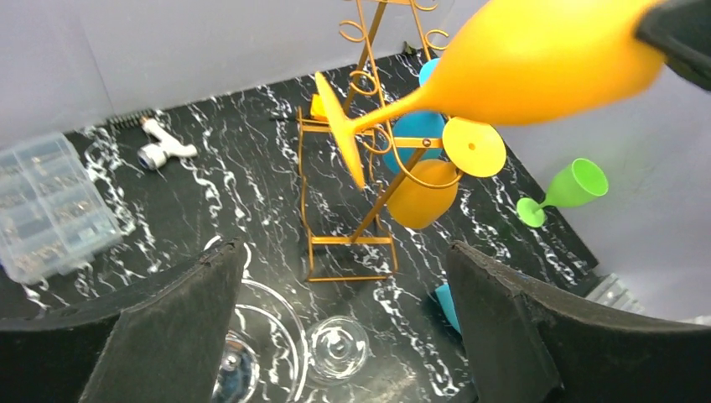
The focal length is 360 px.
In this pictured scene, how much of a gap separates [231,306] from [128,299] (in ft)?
0.18

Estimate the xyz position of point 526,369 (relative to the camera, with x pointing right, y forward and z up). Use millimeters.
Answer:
(41, 84, -38)

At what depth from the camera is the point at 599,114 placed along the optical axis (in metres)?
0.72

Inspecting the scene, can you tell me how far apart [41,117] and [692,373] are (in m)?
0.75

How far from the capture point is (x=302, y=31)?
28.22 inches

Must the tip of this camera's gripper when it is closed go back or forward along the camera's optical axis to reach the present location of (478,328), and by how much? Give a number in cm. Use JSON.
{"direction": "back", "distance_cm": 3.6}

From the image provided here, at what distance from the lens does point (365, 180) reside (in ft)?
2.44

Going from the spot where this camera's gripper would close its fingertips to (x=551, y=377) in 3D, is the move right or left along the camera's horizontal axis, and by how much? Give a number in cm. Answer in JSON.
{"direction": "right", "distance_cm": 4.4}

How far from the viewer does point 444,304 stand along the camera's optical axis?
640 millimetres

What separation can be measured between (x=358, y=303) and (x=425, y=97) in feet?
1.56

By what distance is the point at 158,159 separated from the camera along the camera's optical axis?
60.5 centimetres

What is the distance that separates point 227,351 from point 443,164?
0.41m

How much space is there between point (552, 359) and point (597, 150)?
33.08 inches

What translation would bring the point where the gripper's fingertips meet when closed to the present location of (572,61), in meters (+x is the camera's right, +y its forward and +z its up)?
(0.112, 0.026, 0.088)

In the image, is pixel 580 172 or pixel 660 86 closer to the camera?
pixel 660 86

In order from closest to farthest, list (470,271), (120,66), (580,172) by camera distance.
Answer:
1. (470,271)
2. (120,66)
3. (580,172)

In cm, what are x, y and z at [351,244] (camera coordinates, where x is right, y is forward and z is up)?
(0.5, 67.2, -7.3)

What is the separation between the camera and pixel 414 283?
676 mm

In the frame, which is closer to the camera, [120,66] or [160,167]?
[120,66]

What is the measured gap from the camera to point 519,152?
90.3 centimetres

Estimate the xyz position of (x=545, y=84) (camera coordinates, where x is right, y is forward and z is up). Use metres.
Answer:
(0.100, 0.183, 0.061)

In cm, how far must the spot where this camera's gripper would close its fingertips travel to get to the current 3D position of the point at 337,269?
50.3

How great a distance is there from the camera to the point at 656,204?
0.70 meters

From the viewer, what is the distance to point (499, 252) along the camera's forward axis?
0.77 m

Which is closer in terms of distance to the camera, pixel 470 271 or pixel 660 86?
pixel 470 271

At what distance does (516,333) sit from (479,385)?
3.6 centimetres

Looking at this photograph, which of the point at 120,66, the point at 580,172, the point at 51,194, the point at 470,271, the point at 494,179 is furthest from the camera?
the point at 494,179
